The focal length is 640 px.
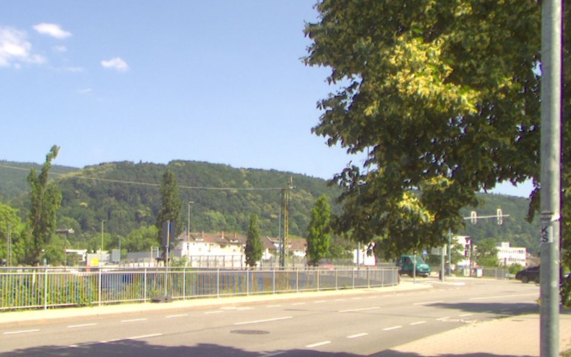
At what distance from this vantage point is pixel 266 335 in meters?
13.8

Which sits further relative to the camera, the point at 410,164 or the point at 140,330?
the point at 140,330

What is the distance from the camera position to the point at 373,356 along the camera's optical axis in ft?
34.6

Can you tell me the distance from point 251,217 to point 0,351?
2328 centimetres

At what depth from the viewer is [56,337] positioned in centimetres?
1227

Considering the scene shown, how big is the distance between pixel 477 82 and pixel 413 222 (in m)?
0.84

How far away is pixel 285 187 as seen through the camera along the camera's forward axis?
182ft

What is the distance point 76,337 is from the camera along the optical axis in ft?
40.8

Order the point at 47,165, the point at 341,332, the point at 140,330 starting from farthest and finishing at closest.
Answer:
the point at 47,165 > the point at 341,332 > the point at 140,330

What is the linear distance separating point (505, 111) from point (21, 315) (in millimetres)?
15326

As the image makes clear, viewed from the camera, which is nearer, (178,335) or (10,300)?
(178,335)

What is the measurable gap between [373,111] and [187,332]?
10365mm

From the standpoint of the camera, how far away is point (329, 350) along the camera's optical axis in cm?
1204

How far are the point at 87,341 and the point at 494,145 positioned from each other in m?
9.75

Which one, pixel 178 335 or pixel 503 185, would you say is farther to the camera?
pixel 178 335

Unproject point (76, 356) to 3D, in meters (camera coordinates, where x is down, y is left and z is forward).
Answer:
(2.77, 3.38, 9.79)

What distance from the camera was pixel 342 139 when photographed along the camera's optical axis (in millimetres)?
4507

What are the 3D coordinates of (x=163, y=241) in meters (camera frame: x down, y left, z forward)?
(2.54, 5.24, 26.94)

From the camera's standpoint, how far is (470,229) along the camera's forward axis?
152 inches

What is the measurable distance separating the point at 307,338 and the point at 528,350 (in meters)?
4.23

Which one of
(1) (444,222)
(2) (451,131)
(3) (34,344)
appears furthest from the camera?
(3) (34,344)

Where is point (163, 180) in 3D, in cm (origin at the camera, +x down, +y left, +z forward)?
(4, 526, 2725)

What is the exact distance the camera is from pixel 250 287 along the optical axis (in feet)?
99.0
